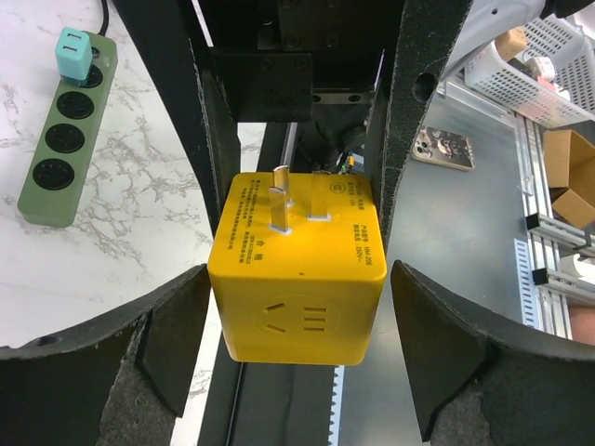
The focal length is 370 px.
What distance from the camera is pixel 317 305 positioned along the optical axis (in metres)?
0.125

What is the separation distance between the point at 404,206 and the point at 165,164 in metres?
0.372

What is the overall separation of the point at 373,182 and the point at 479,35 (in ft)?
1.133

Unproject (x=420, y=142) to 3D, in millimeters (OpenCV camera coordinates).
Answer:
(209, -145, 647)

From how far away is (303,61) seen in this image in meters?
0.147

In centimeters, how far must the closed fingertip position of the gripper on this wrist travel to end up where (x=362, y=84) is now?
9.4

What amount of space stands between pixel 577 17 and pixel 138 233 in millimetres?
1150

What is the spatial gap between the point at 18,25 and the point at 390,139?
0.539m

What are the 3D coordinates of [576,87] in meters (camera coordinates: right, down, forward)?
(0.641, -0.319, 0.844)

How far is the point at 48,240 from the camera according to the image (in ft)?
1.256

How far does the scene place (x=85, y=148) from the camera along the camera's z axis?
1.320 feet

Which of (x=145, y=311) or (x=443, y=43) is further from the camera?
(x=443, y=43)

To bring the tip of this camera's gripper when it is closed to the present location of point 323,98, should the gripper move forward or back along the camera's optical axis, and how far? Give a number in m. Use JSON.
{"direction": "forward", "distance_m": 0.032}

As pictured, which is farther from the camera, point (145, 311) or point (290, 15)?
point (290, 15)

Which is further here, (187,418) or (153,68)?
(187,418)

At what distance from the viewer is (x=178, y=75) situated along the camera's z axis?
12.2cm

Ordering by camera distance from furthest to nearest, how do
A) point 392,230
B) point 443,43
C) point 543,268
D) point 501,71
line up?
point 501,71, point 543,268, point 392,230, point 443,43

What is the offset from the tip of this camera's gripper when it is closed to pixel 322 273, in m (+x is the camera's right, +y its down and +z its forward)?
(0.008, -0.003, -0.032)

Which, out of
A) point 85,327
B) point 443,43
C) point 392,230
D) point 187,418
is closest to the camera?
point 85,327

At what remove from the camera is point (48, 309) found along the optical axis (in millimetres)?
363

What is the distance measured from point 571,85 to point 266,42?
1000 mm

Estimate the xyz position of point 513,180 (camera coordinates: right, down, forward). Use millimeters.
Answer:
(433, -89, 744)

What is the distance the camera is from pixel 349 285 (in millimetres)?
118

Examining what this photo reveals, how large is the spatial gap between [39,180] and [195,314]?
34.5 centimetres

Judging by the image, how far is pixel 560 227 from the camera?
712 millimetres

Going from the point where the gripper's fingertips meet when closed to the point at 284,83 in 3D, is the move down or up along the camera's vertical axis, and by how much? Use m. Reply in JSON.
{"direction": "up", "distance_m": 0.080}

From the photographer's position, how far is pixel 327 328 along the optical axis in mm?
134
